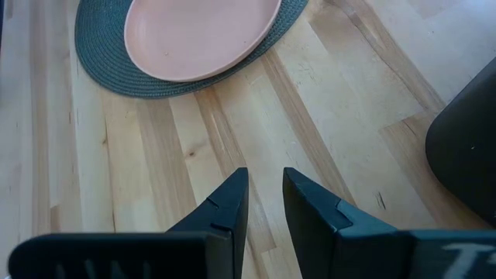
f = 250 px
The gripper tips — how far from the pink plate at x=190, y=37?
[a] 0.150m [b] 0.094m [c] 0.383m [d] 0.240m
[d]
